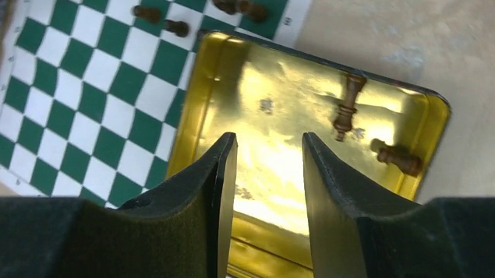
Input: Estimate how far the gold tin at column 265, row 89 sits to the left or right of the gripper tips. Answer in millimeters. Roughly is fine.
Output: 5 millimeters to the left
Input: Please estimate how far the dark pawn at column 178, row 27 lies ahead of the gripper tips along its pointing axis. Answer in millimeters. Roughly is fine.
Output: 168 millimeters
Input: Along the gripper's pointing direction, how far is the fingertip plane from the board at column 95, row 66? Answer in millimeters. Roughly is fine.
Output: 174 millimeters
